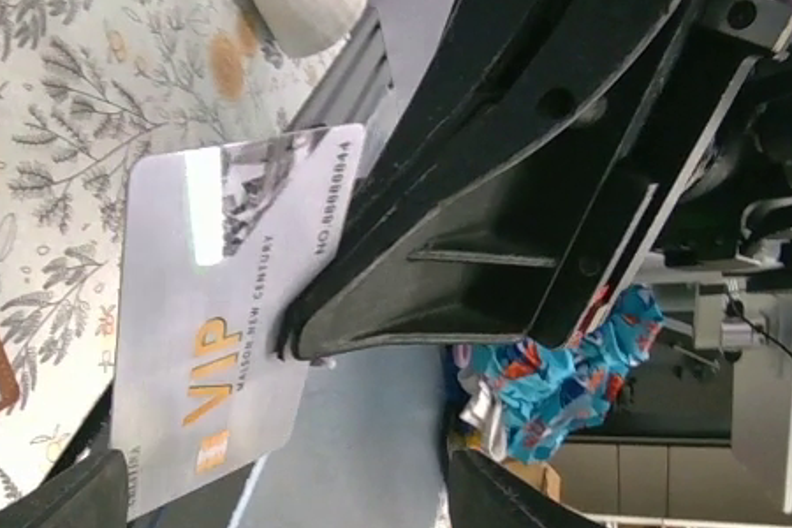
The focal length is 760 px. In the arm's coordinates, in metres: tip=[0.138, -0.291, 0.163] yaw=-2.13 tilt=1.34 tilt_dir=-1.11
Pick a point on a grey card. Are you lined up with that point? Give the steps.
Grey card: pixel (238, 206)
Spot straight below the gripper: (182, 454)
Gap right in the image ≈ -0.026 m, after correcting for the viewing angle (in raw pixels, the point is right of the landing spot)
Gap up in the image ≈ 0.043 m
Image right, in the arm's axes = (cos(yaw), sin(yaw)) = (cos(-2.13), sin(-2.13)) = (-0.531, -0.848)
Image up, in the arm's axes = (-sin(yaw), cos(yaw)) = (0.848, -0.531)
Move = gap right * image right + gap up * image up = -0.026 * (-0.531, -0.848) + 0.043 * (0.848, -0.531) = (0.050, -0.001) m
New position = tip + move = (0.138, -0.291) + (0.050, -0.001) = (0.188, -0.292) m
Distance to move = sqrt(0.050^2 + (-0.001)^2) = 0.050 m
Lined up (within 0.02 m)? 0.050 >= 0.02, so no
